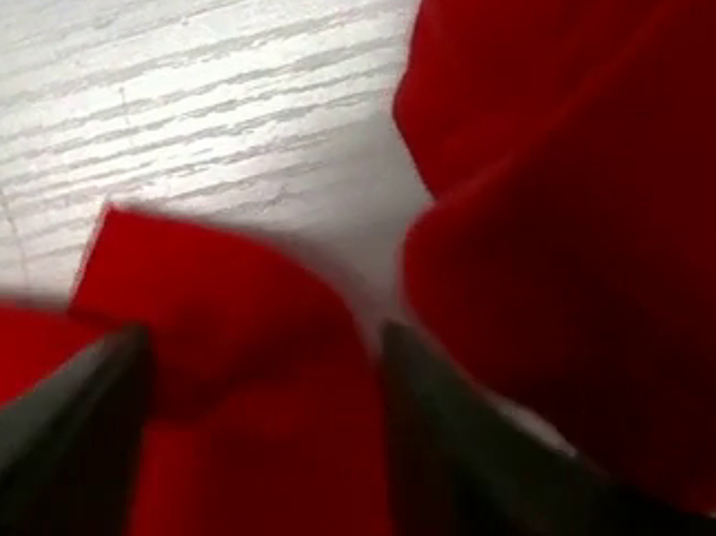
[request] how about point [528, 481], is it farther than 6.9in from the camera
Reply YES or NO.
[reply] NO
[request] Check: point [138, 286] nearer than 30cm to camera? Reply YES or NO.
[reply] YES
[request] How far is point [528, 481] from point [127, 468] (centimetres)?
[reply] around 7.0cm
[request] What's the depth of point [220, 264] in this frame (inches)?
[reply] around 6.7in
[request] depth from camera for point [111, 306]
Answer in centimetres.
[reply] around 17.3cm
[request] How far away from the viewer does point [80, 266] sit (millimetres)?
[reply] around 174mm
